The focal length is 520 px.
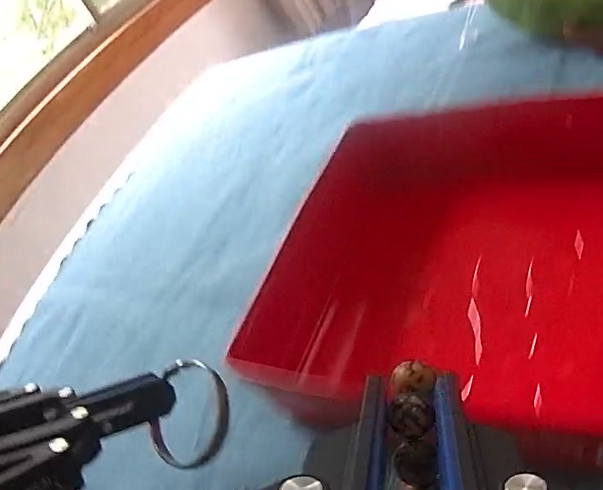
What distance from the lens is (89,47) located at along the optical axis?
1551 mm

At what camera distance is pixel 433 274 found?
14.34 inches

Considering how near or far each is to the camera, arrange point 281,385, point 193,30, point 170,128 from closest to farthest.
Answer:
point 281,385
point 170,128
point 193,30

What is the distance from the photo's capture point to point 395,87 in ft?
1.882

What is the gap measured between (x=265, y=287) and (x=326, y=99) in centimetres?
36.1

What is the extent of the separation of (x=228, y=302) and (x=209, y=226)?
0.448 ft

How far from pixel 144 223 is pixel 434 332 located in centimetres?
47.0

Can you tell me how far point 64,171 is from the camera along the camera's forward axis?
4.796 feet

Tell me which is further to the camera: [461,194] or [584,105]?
[461,194]

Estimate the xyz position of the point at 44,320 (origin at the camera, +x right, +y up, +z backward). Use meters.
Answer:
(-0.373, -0.102, -0.679)

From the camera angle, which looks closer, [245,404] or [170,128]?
[245,404]

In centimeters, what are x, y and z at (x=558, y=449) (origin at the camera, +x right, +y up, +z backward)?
(11.8, -9.8, -21.1)

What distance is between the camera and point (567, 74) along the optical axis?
42.8 centimetres

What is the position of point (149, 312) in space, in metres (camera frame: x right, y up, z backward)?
(-0.163, -0.069, -0.535)

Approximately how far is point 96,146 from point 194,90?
0.712 metres

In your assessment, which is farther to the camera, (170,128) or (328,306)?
(170,128)

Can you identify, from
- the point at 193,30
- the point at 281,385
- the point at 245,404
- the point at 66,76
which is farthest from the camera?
the point at 193,30

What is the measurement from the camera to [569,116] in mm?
322

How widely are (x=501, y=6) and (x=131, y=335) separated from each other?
0.516 meters

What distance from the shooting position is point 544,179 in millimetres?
363

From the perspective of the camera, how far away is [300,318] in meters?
0.376

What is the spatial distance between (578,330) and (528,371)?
0.040 meters

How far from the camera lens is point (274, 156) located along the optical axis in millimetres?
606
